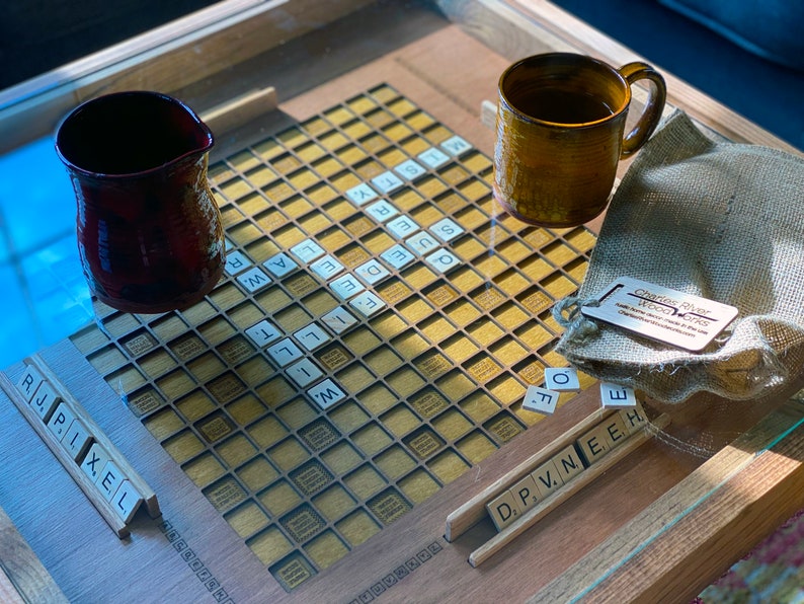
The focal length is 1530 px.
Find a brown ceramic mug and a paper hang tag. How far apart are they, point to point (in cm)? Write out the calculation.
Brown ceramic mug: pixel (567, 134), depth ≈ 96.7 cm
Paper hang tag: pixel (661, 313), depth ≈ 95.9 cm
Difference in the image plane ≈ 12.7 cm
Depth difference = 96.7 − 95.9 = 0.8 cm
Distance = √(difference in the image plane² + depth difference²) = √(12.7² + 0.8²) = 12.7 cm
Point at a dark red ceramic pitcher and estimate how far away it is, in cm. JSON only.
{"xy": [143, 201], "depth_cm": 91.1}
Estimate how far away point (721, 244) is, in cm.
99.5
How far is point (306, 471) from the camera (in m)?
0.927
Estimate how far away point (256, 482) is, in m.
0.922
